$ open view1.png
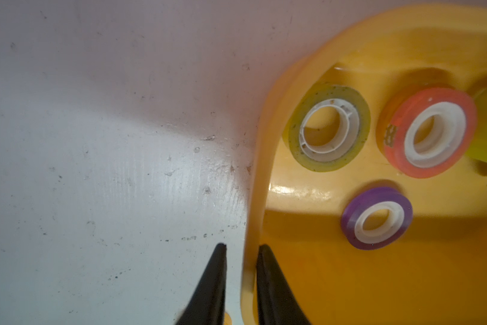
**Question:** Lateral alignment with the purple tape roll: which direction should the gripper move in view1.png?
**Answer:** right

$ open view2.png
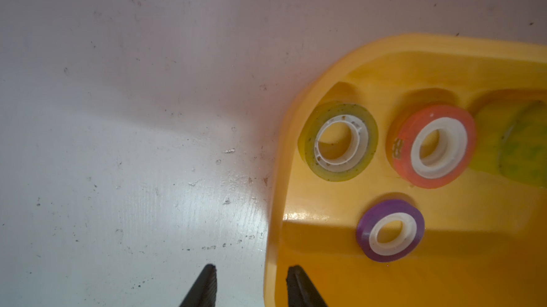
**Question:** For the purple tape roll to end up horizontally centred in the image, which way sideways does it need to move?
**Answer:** left

